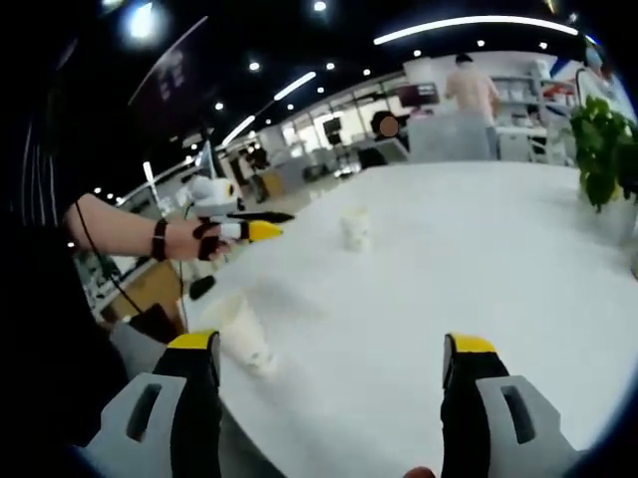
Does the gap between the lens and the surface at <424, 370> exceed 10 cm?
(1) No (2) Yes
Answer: (2) Yes
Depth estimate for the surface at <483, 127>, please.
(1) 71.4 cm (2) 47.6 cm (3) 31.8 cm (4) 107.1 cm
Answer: (1) 71.4 cm
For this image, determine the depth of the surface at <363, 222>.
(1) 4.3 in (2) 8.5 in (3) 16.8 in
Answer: (3) 16.8 in
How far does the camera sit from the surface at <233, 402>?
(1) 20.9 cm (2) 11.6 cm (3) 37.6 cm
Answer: (1) 20.9 cm
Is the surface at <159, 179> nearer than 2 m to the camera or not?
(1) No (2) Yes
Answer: (1) No
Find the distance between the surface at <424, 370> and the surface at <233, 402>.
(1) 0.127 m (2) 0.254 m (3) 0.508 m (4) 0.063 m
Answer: (2) 0.254 m
